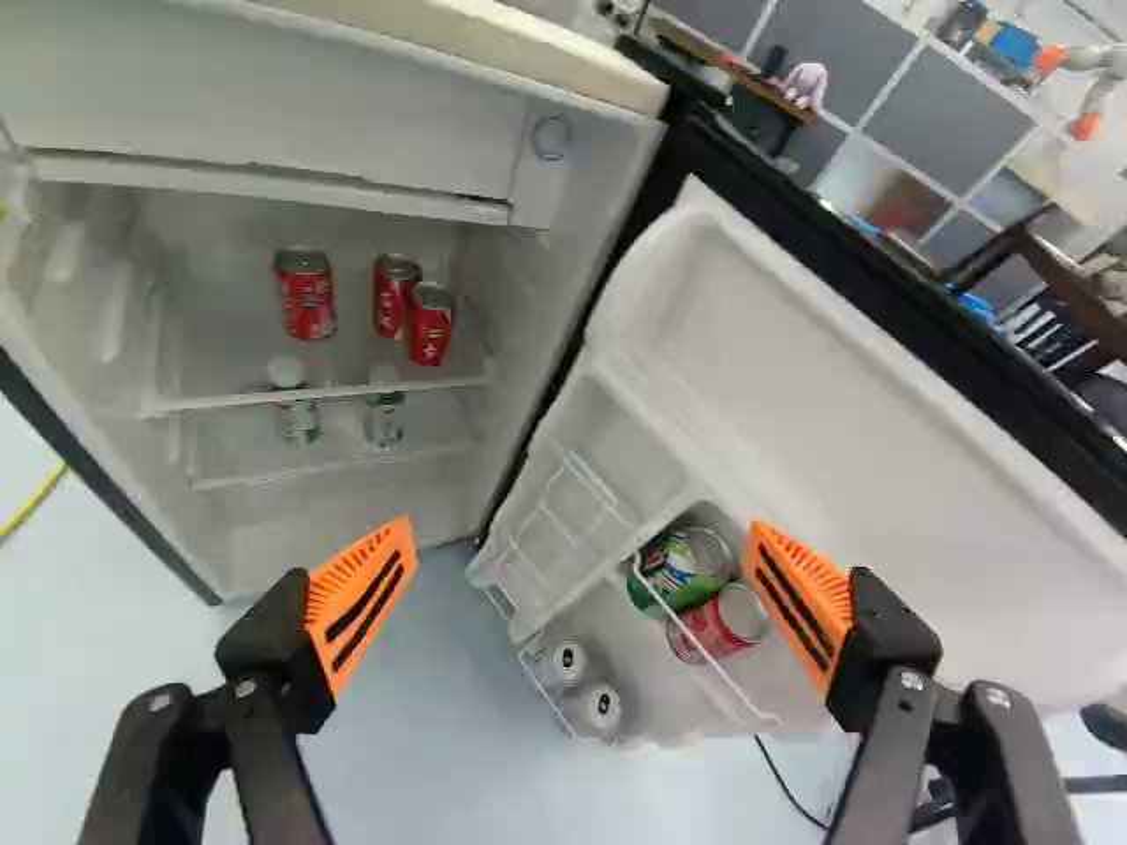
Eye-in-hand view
[request] Compute the depth of the red can at x=303, y=271 in camera coordinates. [centimeters] Leave out the unit.
[reply] 46.7
[request] How far is the fridge from me, looking through this camera? [centimeters] Leave out the unit.
[reply] 37.7
[request] How long is the red can at x=303, y=271, as best you can tell? [centimeters] Leave out the unit.
[reply] 10.7
